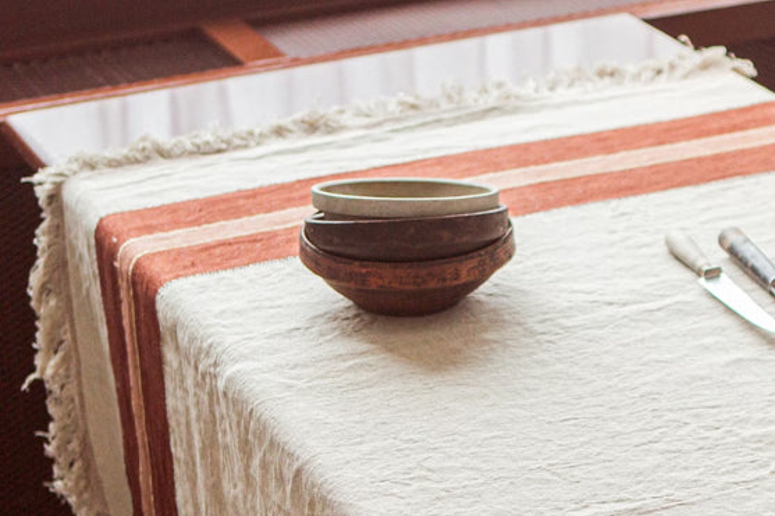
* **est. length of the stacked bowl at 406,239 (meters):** 0.15
